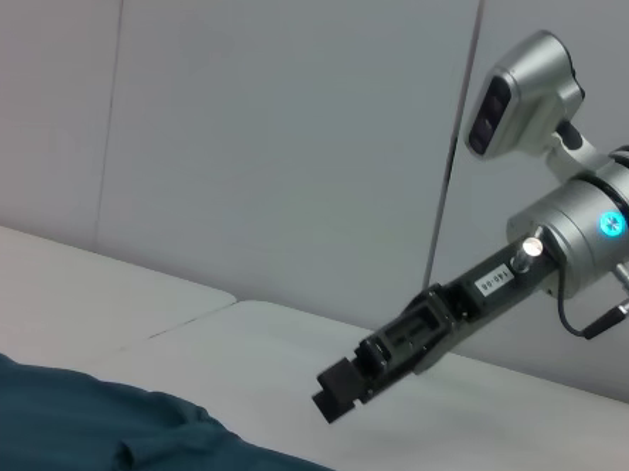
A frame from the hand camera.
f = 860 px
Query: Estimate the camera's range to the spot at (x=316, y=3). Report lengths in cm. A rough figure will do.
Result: 86
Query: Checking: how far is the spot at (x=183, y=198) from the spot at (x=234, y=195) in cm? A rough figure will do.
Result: 6
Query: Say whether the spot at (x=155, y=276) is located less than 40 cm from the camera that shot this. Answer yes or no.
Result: No
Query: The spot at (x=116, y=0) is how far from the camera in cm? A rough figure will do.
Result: 94
